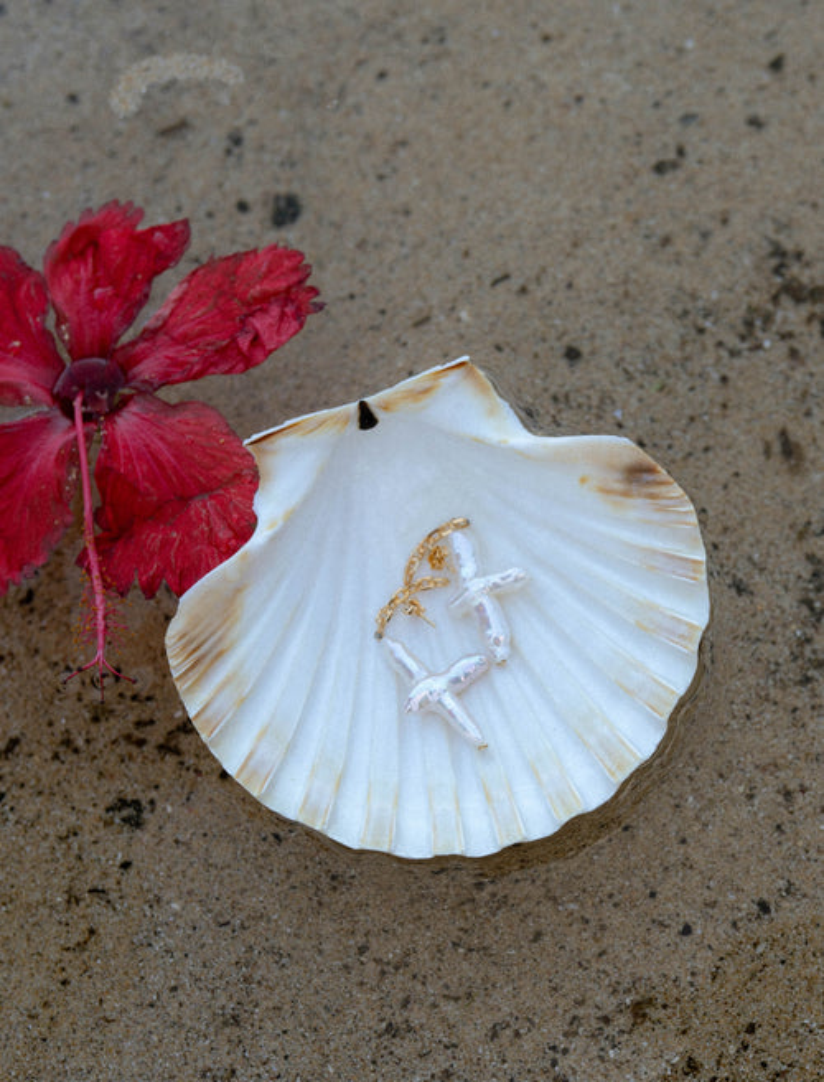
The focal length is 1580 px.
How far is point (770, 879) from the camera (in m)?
0.365
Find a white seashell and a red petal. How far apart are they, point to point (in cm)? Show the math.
White seashell: at (510, 642), depth ≈ 36.4 cm
Red petal: at (223, 319), depth ≈ 34.7 cm
Offset in the image plane ≈ 9.6 cm
Depth offset = 36.4 - 34.7 = 1.7 cm
Straight-line distance = √(offset in the image plane² + depth offset²) = √(9.6² + 1.7²) = 9.7 cm
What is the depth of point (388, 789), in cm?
35.8
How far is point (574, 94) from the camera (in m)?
0.403
